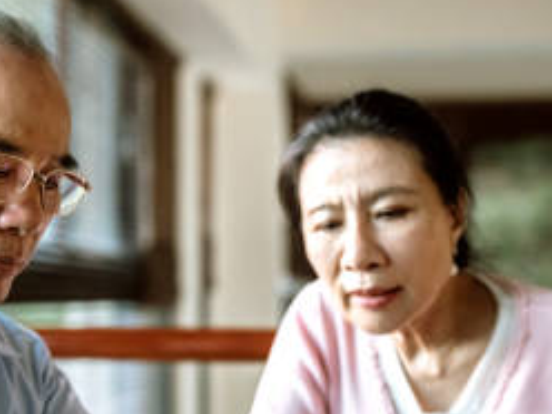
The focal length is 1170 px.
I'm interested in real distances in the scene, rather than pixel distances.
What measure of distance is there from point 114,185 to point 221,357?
2730 millimetres

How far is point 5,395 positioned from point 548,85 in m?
6.54

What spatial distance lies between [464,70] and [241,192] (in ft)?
5.23

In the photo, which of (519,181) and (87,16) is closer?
(87,16)

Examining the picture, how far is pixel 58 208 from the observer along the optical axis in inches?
45.6

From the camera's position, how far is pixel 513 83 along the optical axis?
24.3 ft

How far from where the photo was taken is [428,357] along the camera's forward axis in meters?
1.66

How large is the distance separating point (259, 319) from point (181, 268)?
1039mm

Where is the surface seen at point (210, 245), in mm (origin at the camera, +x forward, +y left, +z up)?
(6720, 378, -225)

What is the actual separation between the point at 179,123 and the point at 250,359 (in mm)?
3762

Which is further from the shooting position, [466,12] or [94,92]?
[466,12]

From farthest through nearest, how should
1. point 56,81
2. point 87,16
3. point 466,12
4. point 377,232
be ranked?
point 466,12 → point 87,16 → point 377,232 → point 56,81

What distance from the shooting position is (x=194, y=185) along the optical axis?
6340mm

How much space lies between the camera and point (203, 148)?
6.69 meters

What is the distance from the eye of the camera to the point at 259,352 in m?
2.34

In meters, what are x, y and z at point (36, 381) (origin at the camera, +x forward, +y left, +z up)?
(1.30, 0.27, -0.20)

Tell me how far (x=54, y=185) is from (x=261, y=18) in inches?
201

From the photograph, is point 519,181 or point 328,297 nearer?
point 328,297

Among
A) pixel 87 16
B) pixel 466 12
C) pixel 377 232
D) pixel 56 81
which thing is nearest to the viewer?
pixel 56 81

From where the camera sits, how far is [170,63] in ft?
19.2

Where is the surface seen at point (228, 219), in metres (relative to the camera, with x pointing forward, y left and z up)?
(7.03, 0.29, -0.07)

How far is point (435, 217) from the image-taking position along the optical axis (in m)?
1.60

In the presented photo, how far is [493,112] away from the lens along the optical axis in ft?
24.4
